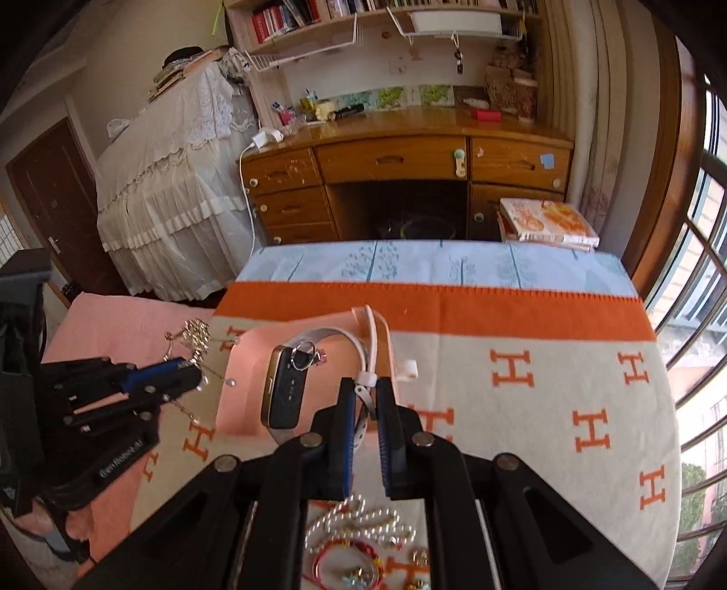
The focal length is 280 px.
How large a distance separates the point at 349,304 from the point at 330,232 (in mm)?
782

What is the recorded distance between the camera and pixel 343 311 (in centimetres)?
35.2

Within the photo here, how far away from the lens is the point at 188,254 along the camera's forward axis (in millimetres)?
1220

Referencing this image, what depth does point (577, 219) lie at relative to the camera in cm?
54.3

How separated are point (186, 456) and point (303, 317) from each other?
24.0cm

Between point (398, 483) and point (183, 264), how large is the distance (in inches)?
61.87

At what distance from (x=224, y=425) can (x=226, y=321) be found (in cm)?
19.1

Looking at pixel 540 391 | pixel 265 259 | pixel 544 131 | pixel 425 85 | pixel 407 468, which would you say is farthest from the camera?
pixel 425 85

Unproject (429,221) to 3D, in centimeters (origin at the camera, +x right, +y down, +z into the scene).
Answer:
(29.6, -41.6, 119.7)

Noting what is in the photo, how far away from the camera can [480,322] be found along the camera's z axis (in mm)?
301

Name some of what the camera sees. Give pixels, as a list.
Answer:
- red bangle (346, 563)
- smart band (284, 390)

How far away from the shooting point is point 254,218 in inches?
45.37

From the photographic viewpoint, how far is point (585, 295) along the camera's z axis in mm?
287

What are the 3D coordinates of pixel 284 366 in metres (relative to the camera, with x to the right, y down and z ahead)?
(-0.040, 0.027, 0.132)

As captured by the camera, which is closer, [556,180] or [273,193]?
[556,180]

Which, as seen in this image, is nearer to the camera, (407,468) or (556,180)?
(407,468)

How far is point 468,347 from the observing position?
284 millimetres

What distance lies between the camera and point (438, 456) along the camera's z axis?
70 millimetres
